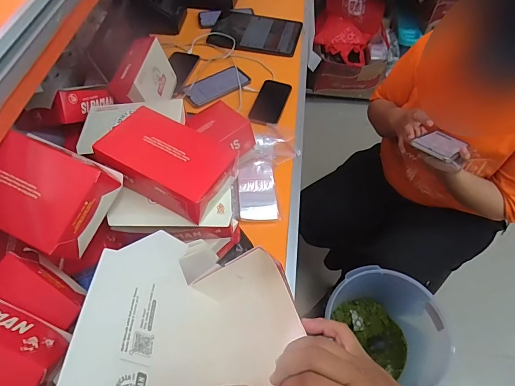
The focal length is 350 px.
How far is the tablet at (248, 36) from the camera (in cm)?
101.8
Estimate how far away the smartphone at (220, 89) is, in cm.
88.7
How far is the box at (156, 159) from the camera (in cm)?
52.0
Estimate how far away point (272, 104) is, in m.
0.858
